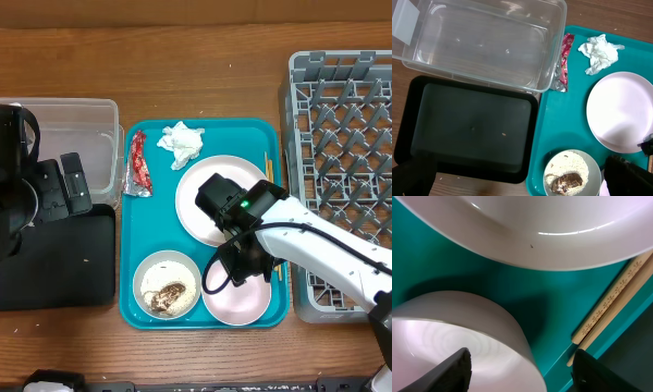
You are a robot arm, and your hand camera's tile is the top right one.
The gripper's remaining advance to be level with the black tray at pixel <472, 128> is 0.255 m.
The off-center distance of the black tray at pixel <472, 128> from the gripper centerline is 0.110 m to the left.
